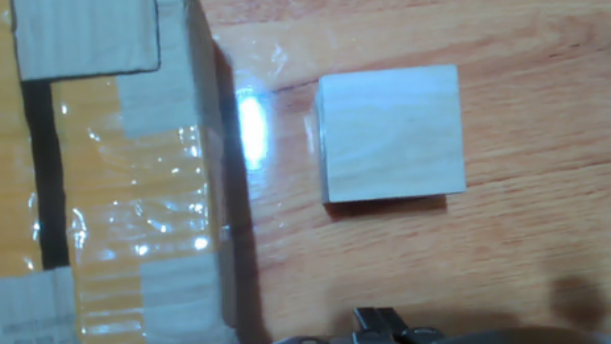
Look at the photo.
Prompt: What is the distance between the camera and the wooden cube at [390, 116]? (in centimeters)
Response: 26.5

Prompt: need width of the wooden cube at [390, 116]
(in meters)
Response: 0.063

